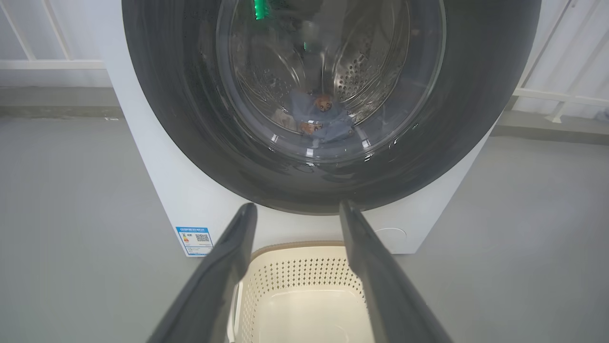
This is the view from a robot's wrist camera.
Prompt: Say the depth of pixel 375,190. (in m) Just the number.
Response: 0.361

